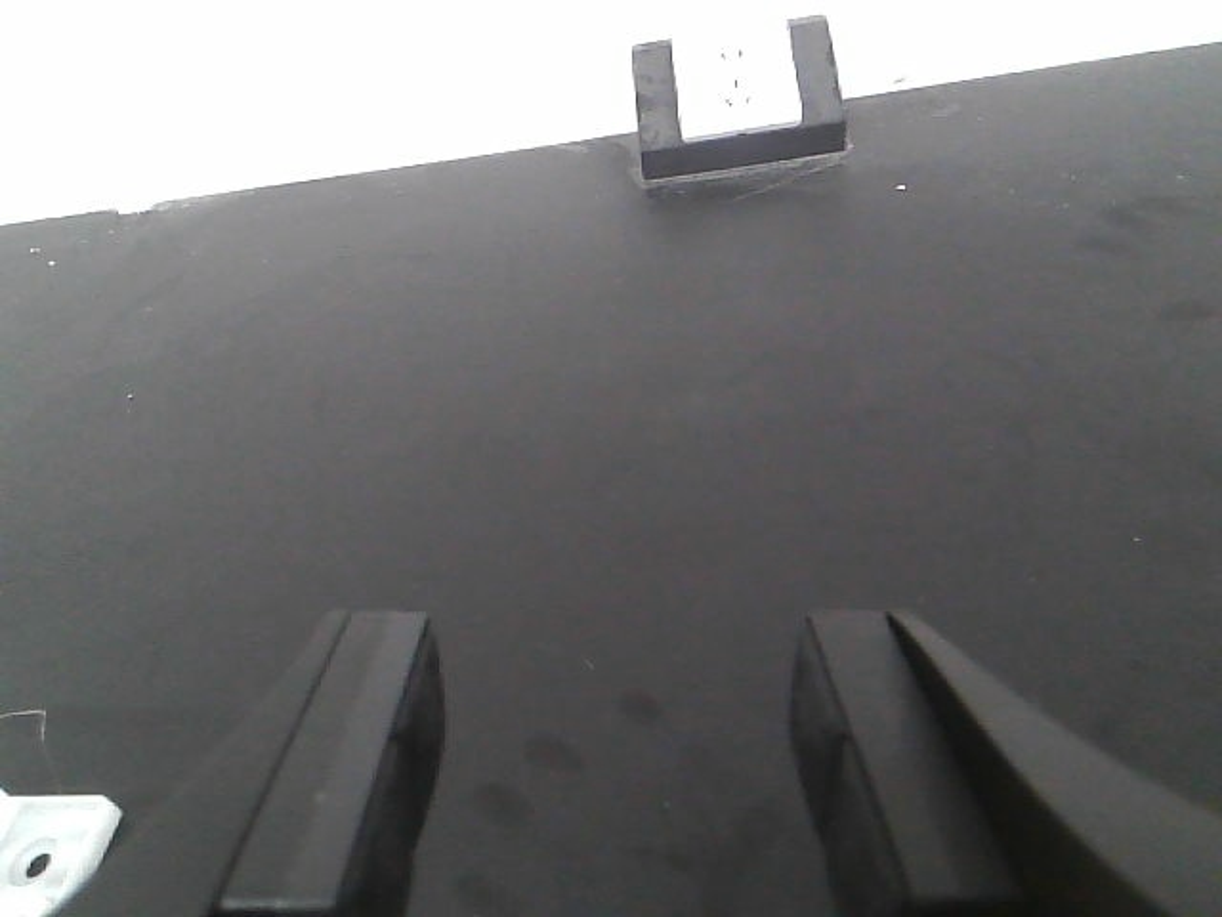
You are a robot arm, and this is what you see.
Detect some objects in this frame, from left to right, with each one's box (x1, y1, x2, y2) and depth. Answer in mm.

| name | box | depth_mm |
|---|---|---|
| white plastic part | [0, 791, 122, 917] | 341 |
| black U-shaped block | [632, 15, 848, 183] | 681 |
| white plastic part | [670, 19, 802, 141] | 682 |

